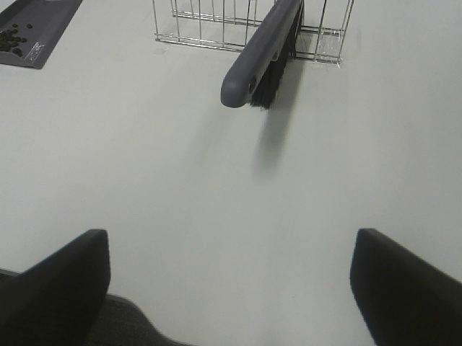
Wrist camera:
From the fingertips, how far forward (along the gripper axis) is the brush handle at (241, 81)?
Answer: Approximately 22.7 centimeters.
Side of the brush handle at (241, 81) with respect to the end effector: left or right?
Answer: Right.
